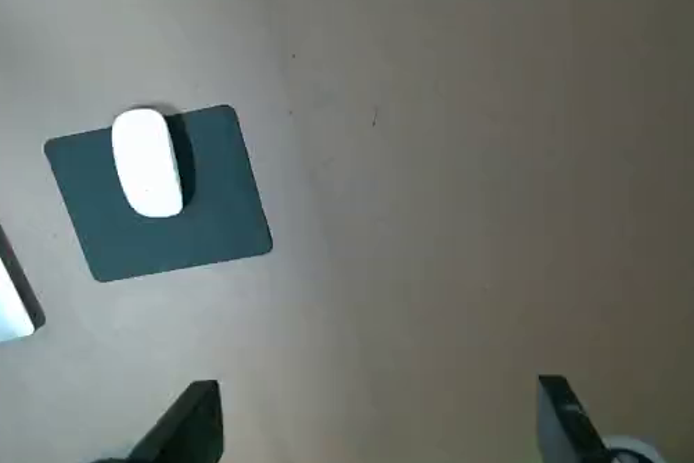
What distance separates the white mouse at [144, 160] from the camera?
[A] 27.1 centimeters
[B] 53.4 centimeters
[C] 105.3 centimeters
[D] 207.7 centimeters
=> [B]
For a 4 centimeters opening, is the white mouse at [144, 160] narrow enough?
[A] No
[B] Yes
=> [A]
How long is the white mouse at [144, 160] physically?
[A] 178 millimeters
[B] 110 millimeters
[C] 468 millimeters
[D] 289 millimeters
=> [B]
